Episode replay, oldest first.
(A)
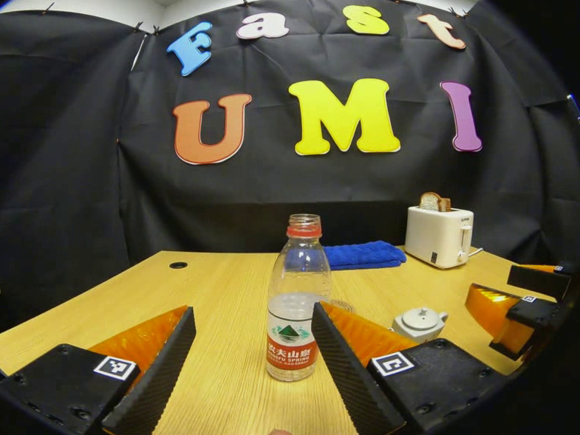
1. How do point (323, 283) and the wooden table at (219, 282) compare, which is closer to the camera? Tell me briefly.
That would be point (323, 283).
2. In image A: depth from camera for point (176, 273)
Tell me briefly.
It's about 530 mm away.
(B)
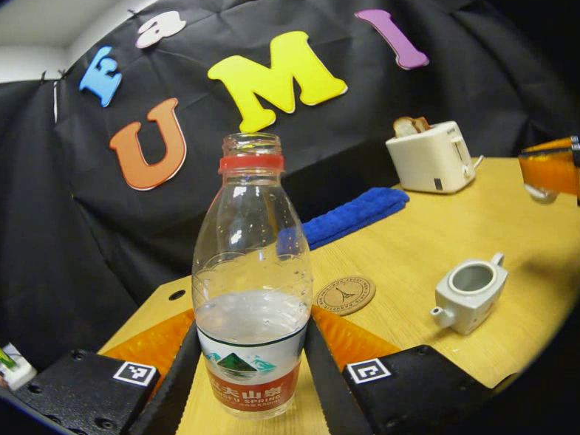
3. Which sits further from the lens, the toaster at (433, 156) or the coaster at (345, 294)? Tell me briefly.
I'd go with the toaster.
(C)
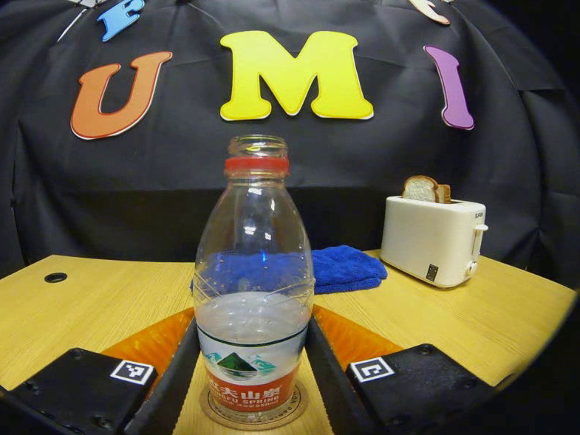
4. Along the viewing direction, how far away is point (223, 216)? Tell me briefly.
I'd estimate 96 mm.
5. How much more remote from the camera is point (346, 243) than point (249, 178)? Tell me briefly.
Roughly 429 mm.
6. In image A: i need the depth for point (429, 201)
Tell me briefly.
Roughly 572 mm.
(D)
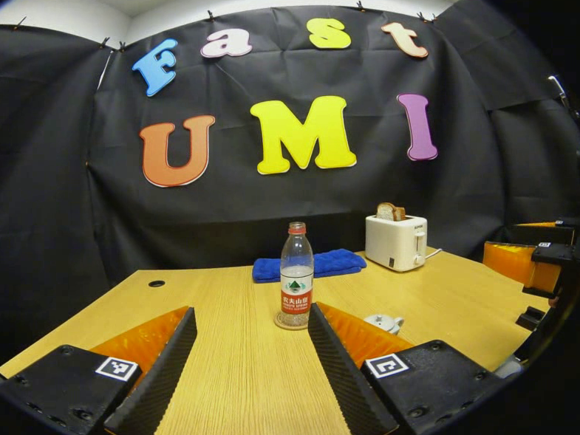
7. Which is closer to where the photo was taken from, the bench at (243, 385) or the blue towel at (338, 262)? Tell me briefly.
I'd say the bench.
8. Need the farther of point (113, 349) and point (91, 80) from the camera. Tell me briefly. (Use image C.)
My answer is point (91, 80).
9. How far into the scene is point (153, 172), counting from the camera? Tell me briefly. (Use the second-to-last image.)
It's roughly 430 mm from the lens.
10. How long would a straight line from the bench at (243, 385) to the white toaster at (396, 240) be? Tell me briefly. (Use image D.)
Roughly 518 mm.
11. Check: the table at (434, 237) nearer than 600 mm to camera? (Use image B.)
Yes
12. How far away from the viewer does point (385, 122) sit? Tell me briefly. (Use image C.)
469 mm, roughly.
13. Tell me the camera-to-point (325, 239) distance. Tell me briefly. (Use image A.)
735 mm, roughly.
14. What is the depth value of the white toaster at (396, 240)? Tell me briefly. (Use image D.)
Estimated at 583 mm.
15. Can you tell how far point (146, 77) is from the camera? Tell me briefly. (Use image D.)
I'd estimate 706 mm.
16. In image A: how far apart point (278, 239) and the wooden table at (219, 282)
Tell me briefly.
287 mm
